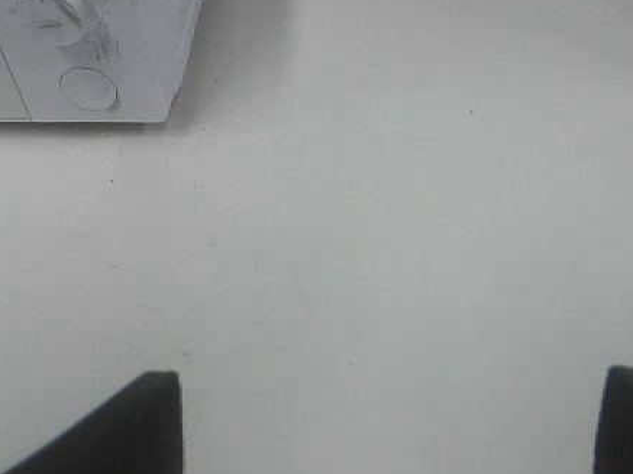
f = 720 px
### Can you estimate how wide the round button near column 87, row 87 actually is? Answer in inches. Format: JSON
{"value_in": 1.4}

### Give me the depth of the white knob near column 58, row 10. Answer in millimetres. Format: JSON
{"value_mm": 424}

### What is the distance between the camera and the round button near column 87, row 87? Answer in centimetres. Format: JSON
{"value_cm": 48.5}

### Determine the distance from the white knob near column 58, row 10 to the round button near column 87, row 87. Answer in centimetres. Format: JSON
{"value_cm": 7.0}

